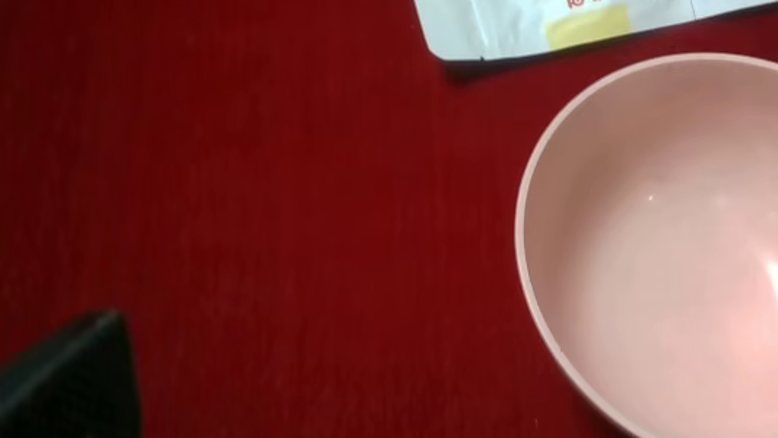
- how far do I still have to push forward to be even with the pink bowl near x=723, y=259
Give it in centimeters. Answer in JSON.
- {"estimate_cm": 21.4}
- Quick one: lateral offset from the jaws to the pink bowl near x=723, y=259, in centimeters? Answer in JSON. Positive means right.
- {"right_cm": 9.9}
